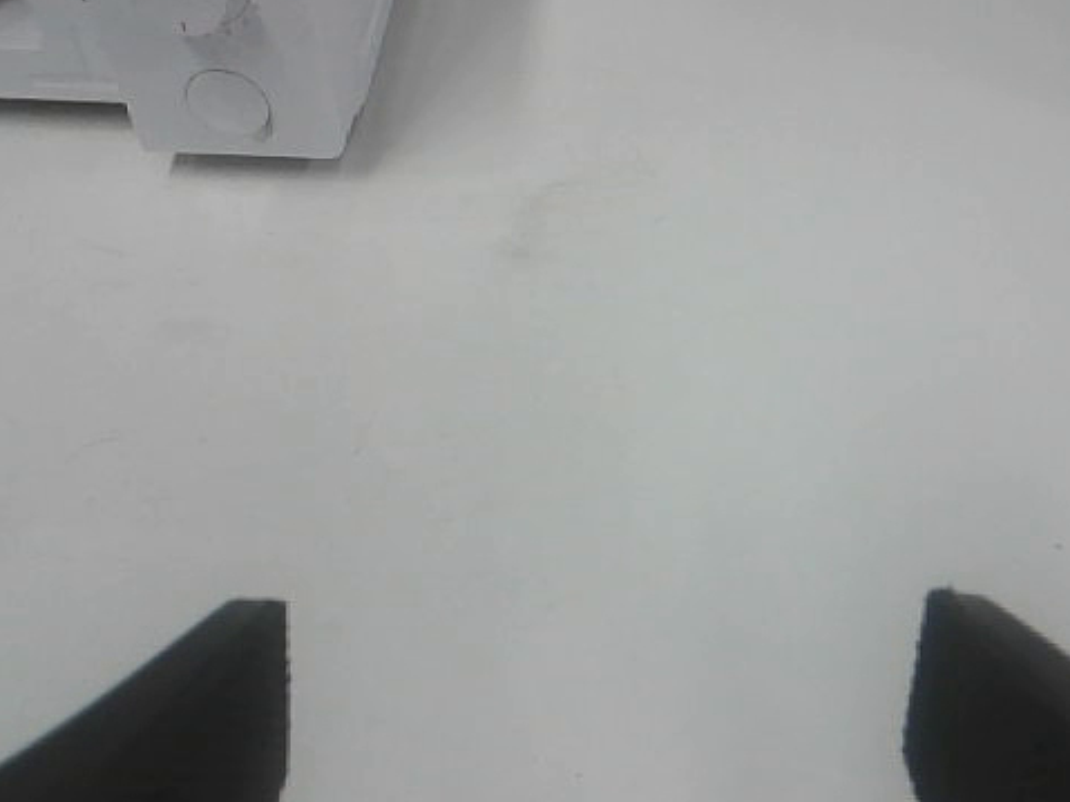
How much is the width of the round button located at 226,99? Use centimeters. Answer: 3.6
What distance is the microwave located at 226,14 from the camera at? Use centimeters. Answer: 44.7
